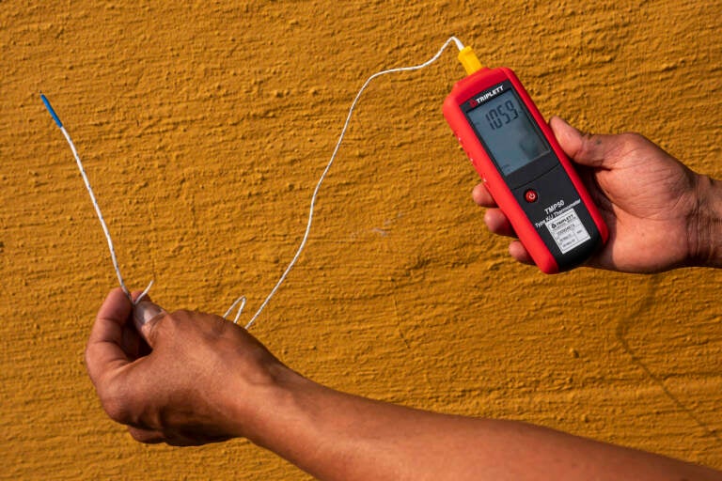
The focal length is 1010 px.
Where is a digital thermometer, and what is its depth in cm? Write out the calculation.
Position in the image: (523, 167)
Endpoints: (459, 54), (581, 261)
Apparent size = √((581 − 459)² + (261 − 54)²) = 240 px
Actual size ≈ 15.0 cm
Depth = focal length × actual size / apparent size = 1010 × 15.0 / 240 = 63.1 cm
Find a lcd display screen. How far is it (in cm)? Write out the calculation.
Position in the image: (508, 132)
Endpoints: (487, 101), (529, 162)
Apparent size = √((529 − 487)² + (162 − 101)²) = 74 px
Actual size ≈ 4.7 cm
Depth = focal length × actual size / apparent size = 1010 × 4.7 / 74 = 64.1 cm
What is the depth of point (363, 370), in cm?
79.4
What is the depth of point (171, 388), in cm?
57.2
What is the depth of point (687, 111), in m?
0.730
